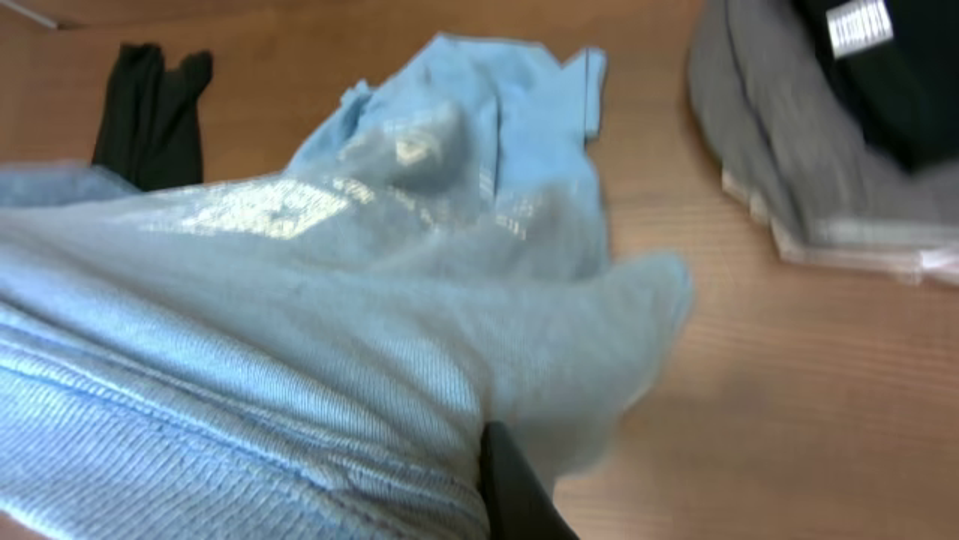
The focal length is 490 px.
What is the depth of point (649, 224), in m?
0.465
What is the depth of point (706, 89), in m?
0.416
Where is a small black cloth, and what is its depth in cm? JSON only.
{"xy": [893, 81], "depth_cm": 32.4}
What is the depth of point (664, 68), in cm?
48.4
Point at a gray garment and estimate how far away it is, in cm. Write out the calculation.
Position in the image: (776, 125)
Endpoints: (698, 28), (923, 246)
Apparent size = √((923 − 698)² + (246 − 28)²) = 313 px
True size ≈ 24.4 cm
Depth = focal length × true size / apparent size = 490 × 24.4 / 313 = 38.2 cm
